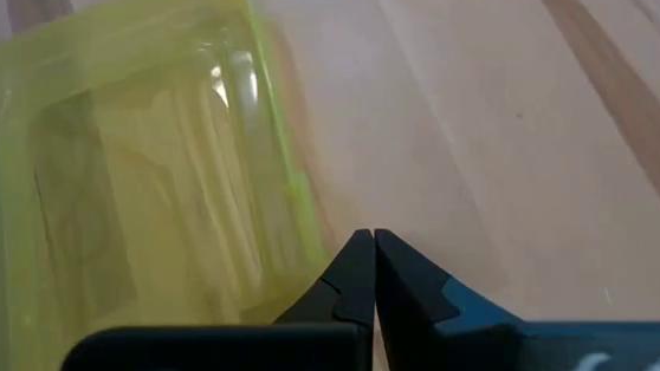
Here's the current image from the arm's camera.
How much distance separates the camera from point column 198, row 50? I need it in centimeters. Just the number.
16.2
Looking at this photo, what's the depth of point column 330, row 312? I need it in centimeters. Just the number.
6.2
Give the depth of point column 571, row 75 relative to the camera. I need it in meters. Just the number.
0.113
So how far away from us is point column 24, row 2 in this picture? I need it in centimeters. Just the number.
21.3
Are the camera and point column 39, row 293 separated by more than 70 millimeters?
Yep.
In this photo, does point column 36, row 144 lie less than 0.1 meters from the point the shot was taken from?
Nope.
